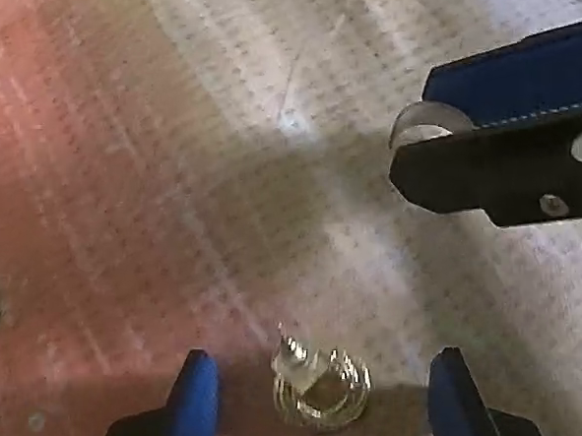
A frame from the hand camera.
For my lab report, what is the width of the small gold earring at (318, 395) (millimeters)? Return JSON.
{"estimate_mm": 21}
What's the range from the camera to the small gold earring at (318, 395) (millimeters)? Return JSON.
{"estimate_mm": 119}
